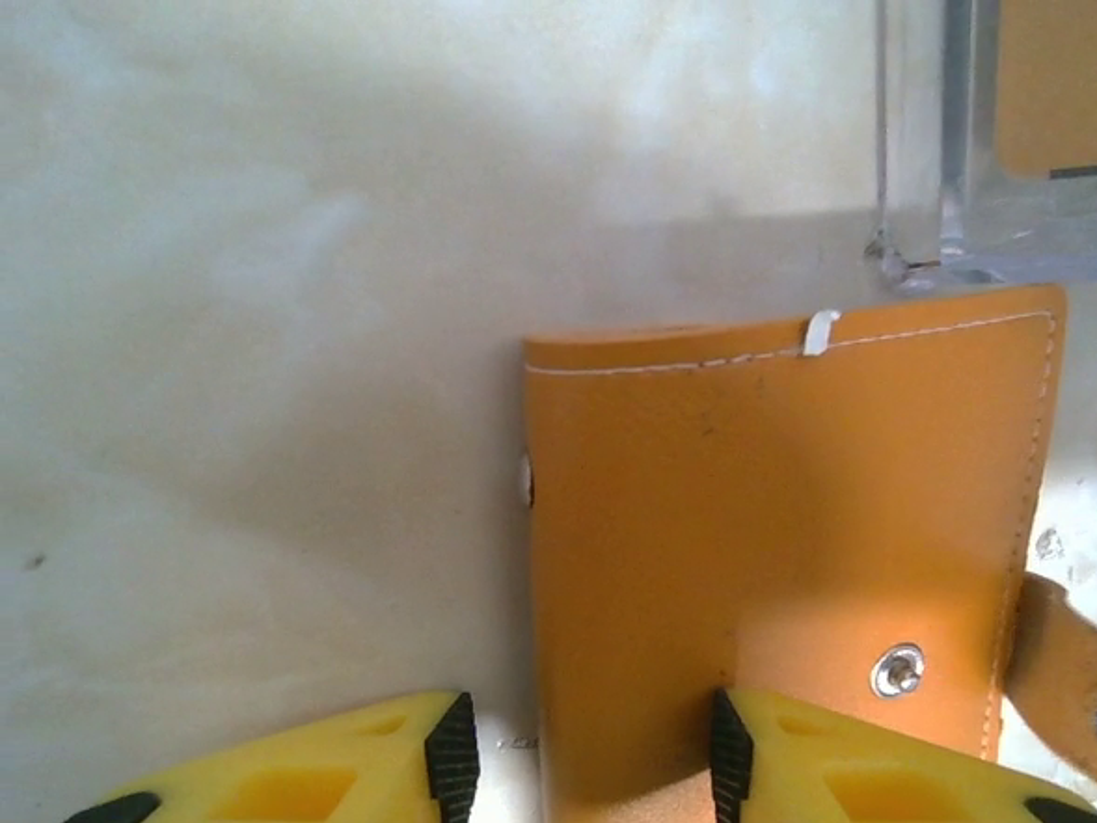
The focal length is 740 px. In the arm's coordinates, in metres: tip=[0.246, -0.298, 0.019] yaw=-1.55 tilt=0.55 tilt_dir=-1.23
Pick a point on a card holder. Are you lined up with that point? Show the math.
Card holder: at (783, 561)
Spot straight below the gripper: (590, 720)
Offset right in the picture ≈ 0.023 m
Offset up in the picture ≈ 0.021 m
Picture right, in the arm's axes = (cos(yaw), sin(yaw)) = (cos(-1.55), sin(-1.55)) = (0.021, -1.000)
Picture up, in the arm's axes = (-sin(yaw), cos(yaw)) = (1.000, 0.021)
Move = offset right * picture right + offset up * picture up = 0.023 * (0.021, -1.000) + 0.021 * (1.000, 0.021) = (0.021, -0.023) m
New position = tip + move = (0.246, -0.298) + (0.021, -0.023) = (0.267, -0.321) m
Length of the move = sqrt(0.021^2 + (-0.023)^2) = 0.031 m
Lined up (within 0.02 m)? 0.031 >= 0.02, so no
